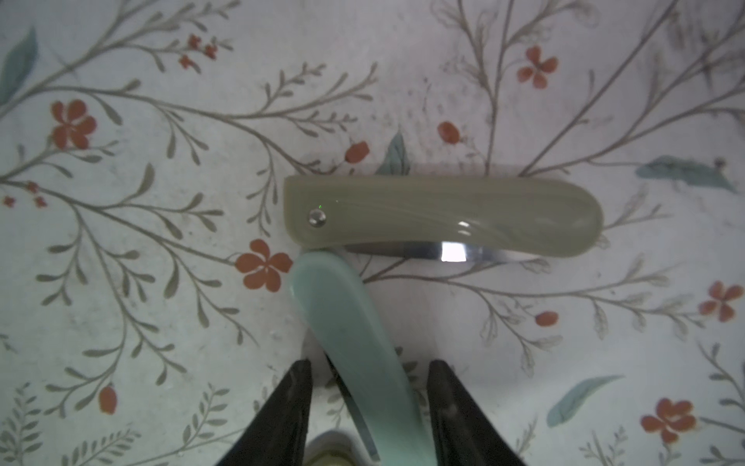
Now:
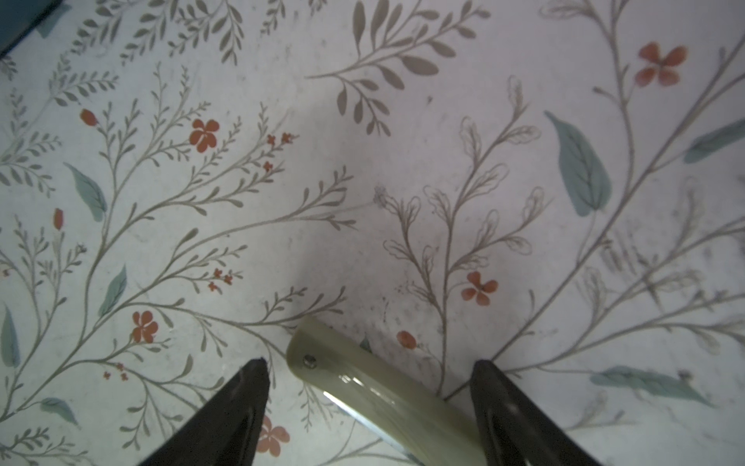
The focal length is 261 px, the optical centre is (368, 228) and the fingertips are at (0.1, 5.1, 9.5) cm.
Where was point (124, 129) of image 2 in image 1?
out of view
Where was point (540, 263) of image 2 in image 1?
[605, 37]
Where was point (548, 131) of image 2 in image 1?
out of view
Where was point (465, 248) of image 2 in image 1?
[527, 15]
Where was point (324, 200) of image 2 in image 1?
out of view
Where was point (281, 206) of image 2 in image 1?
out of view
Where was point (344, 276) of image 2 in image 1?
[377, 49]
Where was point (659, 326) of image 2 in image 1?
[707, 111]
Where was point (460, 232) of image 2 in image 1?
out of view
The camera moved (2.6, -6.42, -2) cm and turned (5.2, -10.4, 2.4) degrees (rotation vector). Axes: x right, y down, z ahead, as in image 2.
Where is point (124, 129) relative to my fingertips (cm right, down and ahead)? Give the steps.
Same point in image 1: out of view, so can't triangulate
Depth by eye ≈ 12.2 cm
Right of the camera ≈ -11.5 cm
Down from the camera ≈ -4.3 cm
Offset = (right, down, depth) - fingertips = (-11.5, -4.3, 12.2) - (0.1, 5.1, 9.5) = (-11.6, -9.4, 2.7) cm
If I closed now, would that point be between the fingertips? no
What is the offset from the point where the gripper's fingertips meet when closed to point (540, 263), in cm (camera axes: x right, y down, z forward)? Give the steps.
Same point in image 1: (605, 37)
Lens distortion: small
With the camera's turn undone = (605, 37) rotated by (-5.2, 10.4, -2.4) degrees = (677, 26)
Parallax in y = 26 - 263 = -237 px
Pixels from centre = 26 - 228 = -202 px
Depth = (focal length × move down - pixels from centre × move ahead) / parallax = (261 × (-6.42) - (-202) × (-2)) / (-237) = (-1675.62 - 404) / (-237) = -2079.62 / (-237) = 8.8 cm
Right of the camera = (x - centre x) × depth / focal length = (540 - 368) × 8.8 / 261 = 5.8 cm
Down from the camera = (y - centre y) × depth / focal length = (263 - 228) × 8.8 / 261 = 1.2 cm
Offset = (right, down, depth) - fingertips = (5.8, 1.2, 8.8) - (0.1, 5.1, 9.5) = (5.7, -3.9, -0.7) cm
If I closed now, would that point be between the fingertips? no
